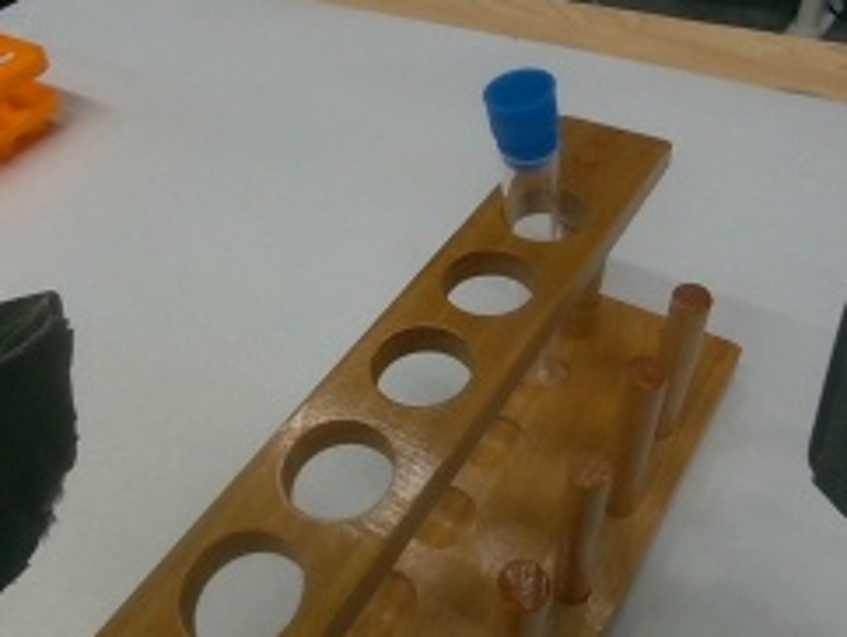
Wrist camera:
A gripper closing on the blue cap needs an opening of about fourteen millimetres.
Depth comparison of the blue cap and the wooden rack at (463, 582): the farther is the wooden rack.
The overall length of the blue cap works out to twenty-one millimetres.
